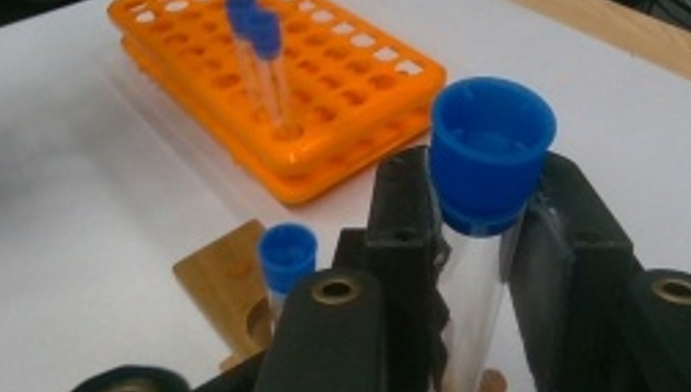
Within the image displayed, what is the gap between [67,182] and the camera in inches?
15.36

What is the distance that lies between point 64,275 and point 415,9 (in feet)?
1.105

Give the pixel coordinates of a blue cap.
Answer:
(492, 152)

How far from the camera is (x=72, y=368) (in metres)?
0.296

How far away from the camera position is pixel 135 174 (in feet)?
1.277

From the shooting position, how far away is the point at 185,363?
291 millimetres

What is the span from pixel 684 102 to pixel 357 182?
23.3 cm

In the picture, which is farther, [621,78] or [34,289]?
[621,78]

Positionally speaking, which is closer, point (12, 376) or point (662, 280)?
point (662, 280)

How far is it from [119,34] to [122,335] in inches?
11.96

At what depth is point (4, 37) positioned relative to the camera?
529mm

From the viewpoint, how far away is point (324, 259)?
32.4 cm

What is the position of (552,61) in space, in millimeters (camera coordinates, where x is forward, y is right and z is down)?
(433, 157, -102)

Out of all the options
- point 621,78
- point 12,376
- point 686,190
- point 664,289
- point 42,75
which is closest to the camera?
point 664,289

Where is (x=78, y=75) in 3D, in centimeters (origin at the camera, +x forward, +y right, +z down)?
(47.5, -20.2, -9.3)

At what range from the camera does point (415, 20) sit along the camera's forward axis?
19.33 inches

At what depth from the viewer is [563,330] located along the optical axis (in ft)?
0.242

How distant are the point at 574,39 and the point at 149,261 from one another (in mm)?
346
